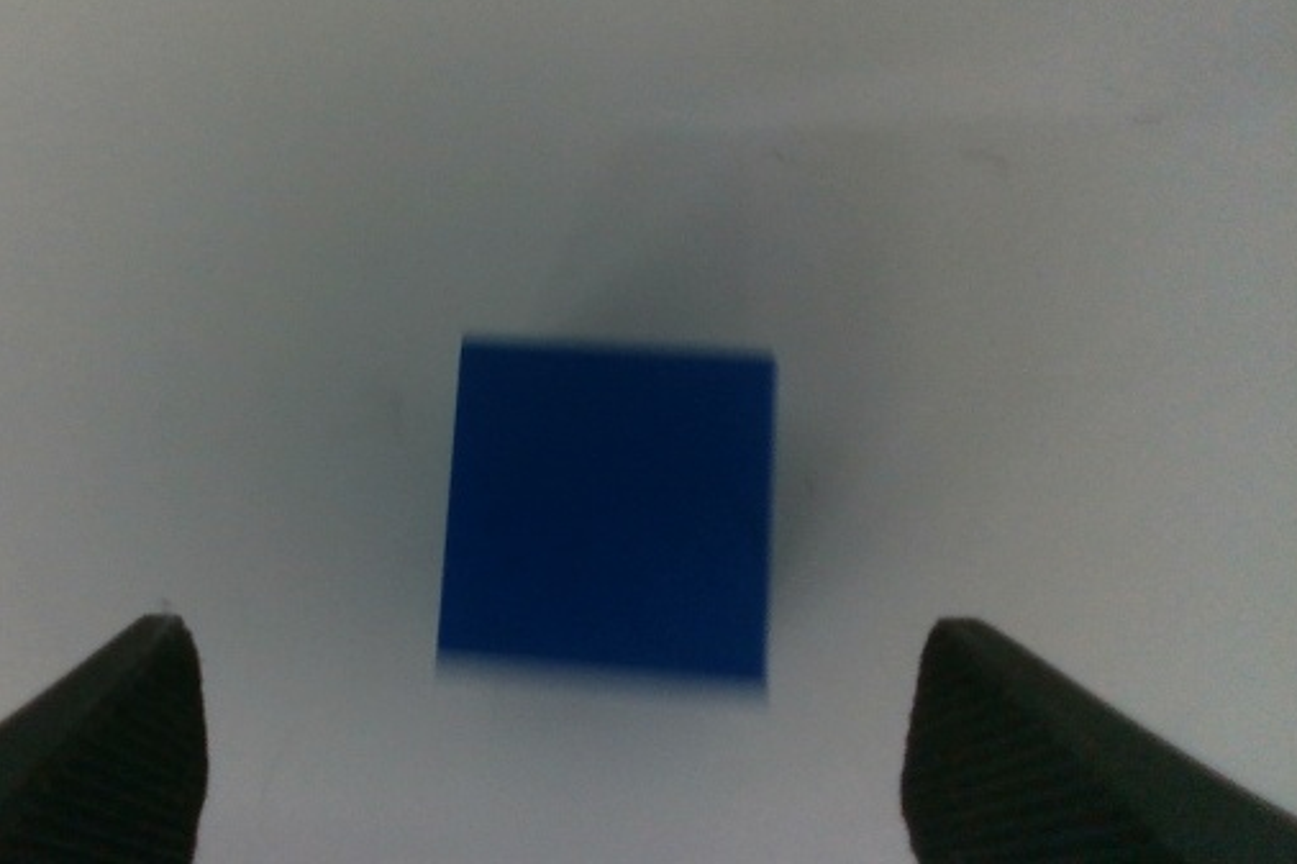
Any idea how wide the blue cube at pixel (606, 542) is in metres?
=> 0.050
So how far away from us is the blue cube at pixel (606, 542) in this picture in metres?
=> 0.182
